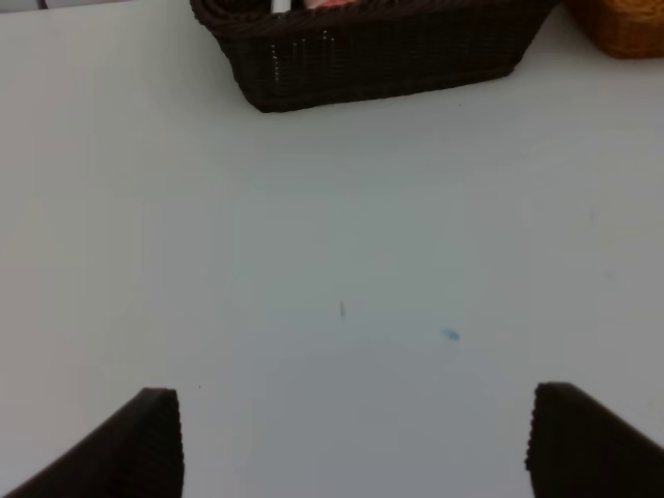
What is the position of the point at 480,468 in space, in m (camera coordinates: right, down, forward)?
(0.082, 0.123, 0.362)

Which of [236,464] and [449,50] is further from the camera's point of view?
[449,50]

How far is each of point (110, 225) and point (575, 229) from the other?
1.126ft

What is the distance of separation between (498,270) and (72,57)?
42.9 cm

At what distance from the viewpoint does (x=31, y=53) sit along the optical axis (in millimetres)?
586

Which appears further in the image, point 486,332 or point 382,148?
point 382,148

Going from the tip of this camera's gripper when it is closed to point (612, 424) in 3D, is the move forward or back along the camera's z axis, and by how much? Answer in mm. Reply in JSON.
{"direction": "back", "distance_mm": 22}

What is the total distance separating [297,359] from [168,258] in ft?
0.40

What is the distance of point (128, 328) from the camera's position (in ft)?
1.35

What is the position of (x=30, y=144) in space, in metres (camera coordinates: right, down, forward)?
(-0.248, -0.087, 0.512)

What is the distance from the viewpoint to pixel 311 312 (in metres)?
0.42

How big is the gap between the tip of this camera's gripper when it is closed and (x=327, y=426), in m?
0.26

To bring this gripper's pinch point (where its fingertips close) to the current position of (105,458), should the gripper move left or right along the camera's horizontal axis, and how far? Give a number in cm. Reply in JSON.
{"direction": "left", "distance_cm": 3.7}

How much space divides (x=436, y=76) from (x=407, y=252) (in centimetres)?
17.3

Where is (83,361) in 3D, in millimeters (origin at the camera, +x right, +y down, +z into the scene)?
(-159, 68, 396)

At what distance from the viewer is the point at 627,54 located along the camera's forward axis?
1.871 feet

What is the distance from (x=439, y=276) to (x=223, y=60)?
30.1 centimetres

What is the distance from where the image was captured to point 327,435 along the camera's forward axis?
37.1cm

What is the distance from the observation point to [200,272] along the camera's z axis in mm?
440

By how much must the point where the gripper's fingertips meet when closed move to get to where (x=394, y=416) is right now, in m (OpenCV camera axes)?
(0.031, 0.068, 0.256)

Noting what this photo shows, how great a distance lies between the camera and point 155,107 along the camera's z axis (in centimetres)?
54.5

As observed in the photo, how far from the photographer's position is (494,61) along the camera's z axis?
21.04 inches

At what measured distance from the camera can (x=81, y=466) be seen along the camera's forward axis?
0.297 feet

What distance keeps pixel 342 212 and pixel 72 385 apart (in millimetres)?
220

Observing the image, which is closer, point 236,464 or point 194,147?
point 236,464
